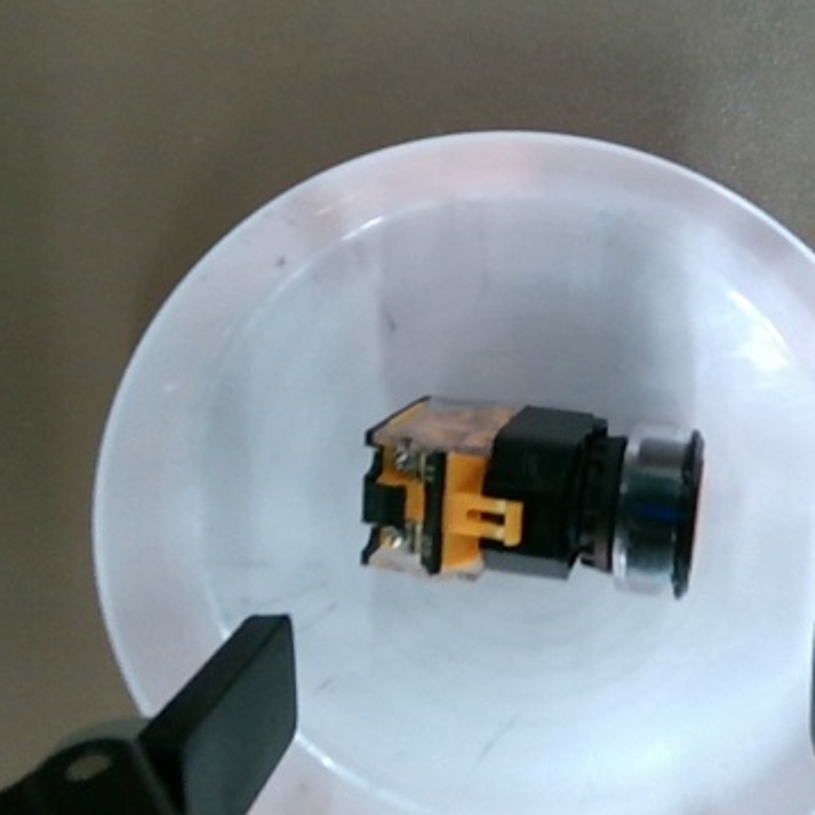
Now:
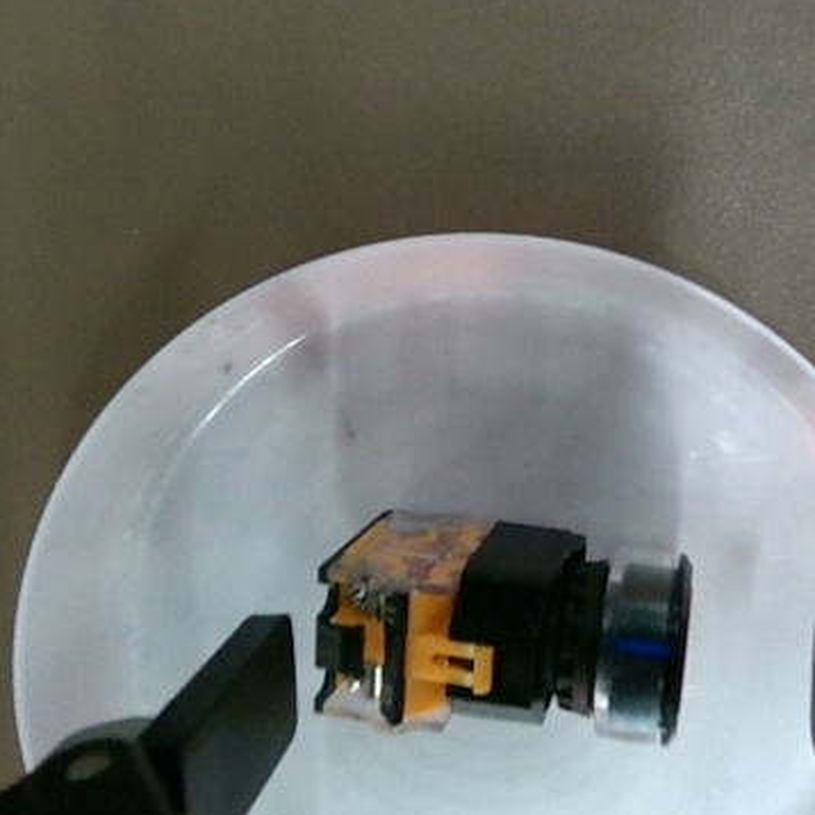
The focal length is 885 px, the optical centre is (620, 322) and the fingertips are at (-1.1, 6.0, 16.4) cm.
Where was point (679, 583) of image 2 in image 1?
[691, 454]
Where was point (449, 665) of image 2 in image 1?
[482, 520]
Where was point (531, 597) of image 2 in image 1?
[556, 460]
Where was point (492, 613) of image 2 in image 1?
[521, 473]
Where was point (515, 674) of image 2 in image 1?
[542, 530]
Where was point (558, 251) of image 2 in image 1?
[584, 152]
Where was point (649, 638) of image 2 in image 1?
[663, 502]
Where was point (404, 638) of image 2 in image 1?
[442, 495]
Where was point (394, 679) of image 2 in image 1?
[433, 532]
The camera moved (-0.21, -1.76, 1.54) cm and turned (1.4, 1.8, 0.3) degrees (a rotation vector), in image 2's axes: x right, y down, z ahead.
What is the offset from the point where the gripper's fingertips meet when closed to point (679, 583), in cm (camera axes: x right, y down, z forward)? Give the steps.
In image 1: (691, 454)
Lens distortion: small
Corrected for the turn = (691, 454) rotated by (-1.4, -1.8, -0.3) degrees = (664, 476)
Disparity in y = 476 - 583 = -107 px
Pixels from centre = 476 - 322 = 154 px
Depth = (focal length · move down - pixels from centre · move ahead) / disparity = (885 · (-1.76) - 154 · 1.54) / (-107) = (-1557.6 - 237.16) / (-107) = -1794.76 / (-107) = 16.8 cm
Right of the camera = (x - centre x) · depth / focal length = (679 - 620) · 16.8 / 885 = 1.1 cm
Down from the camera = (y - centre y) · depth / focal length = (583 - 322) · 16.8 / 885 = 5.0 cm
Offset = (right, down, depth) - fingertips = (1.1, 5.0, 16.8) - (-1.1, 6.0, 16.4) = (2.2, -1.0, 0.4) cm
Is that point where the fingertips would close? maybe
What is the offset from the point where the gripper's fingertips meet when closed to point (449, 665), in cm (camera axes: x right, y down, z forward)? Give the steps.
In image 1: (482, 520)
Lens distortion: small
Corrected for the turn = (482, 520) rotated by (-1.4, -1.8, -0.3) degrees = (454, 545)
Disparity in y = 545 - 665 = -120 px
Pixels from centre = 545 - 322 = 223 px
Depth = (focal length · move down - pixels from centre · move ahead) / disparity = (885 · (-1.76) - 223 · 1.54) / (-120) = (-1557.6 - 343.42) / (-120) = -1901.02 / (-120) = 15.8 cm
Right of the camera = (x - centre x) · depth / focal length = (449 - 620) · 15.8 / 885 = -3.1 cm
Down from the camera = (y - centre y) · depth / focal length = (665 - 322) · 15.8 / 885 = 6.1 cm
Offset = (right, down, depth) - fingertips = (-3.1, 6.1, 15.8) - (-1.1, 6.0, 16.4) = (-2.0, 0.1, -0.6) cm
Is that point where the fingertips would close? yes
